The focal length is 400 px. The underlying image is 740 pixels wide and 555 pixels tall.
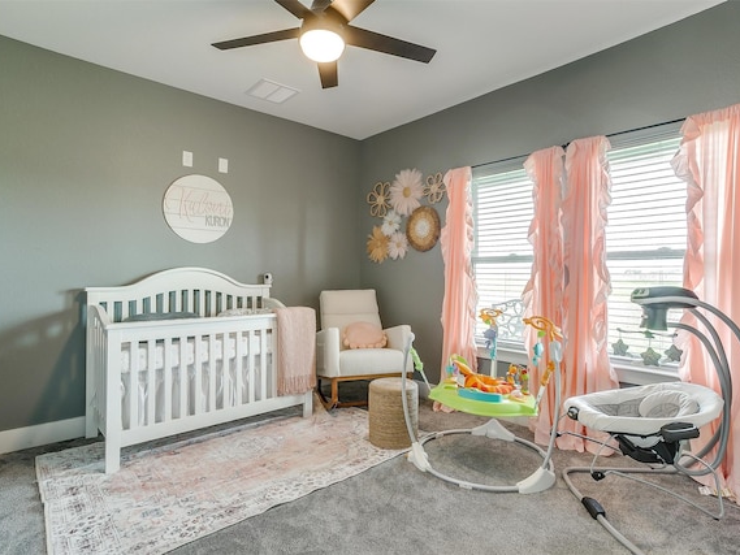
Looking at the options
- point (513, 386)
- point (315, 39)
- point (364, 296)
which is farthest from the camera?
point (364, 296)

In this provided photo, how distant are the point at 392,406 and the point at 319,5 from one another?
2.23 m

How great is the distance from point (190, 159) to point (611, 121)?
314 centimetres

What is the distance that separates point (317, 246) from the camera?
4.16 metres

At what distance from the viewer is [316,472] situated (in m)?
2.25

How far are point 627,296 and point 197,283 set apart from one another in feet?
10.3

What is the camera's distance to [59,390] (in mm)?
2799

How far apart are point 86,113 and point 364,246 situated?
2.59 meters

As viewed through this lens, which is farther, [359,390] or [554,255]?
[359,390]

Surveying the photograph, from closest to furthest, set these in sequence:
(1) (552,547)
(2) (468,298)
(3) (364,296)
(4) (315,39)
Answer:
(1) (552,547), (4) (315,39), (2) (468,298), (3) (364,296)

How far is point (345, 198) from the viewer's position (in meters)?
4.38

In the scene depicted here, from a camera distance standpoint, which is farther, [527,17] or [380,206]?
[380,206]

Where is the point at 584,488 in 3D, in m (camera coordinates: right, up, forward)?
(1.12, -1.10, 2.06)

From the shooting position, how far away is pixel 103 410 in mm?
2417

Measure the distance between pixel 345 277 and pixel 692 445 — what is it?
10.3 feet

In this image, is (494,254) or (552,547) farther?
(494,254)

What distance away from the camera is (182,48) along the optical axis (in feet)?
8.84

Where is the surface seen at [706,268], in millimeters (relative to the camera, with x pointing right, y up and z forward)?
(1821, 49, 2123)

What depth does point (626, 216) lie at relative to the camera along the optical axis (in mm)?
2536

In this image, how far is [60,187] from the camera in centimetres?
280

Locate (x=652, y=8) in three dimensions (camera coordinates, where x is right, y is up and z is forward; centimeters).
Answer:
(158, 150, 220)

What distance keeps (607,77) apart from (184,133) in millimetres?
3151

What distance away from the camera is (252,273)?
3.71 metres
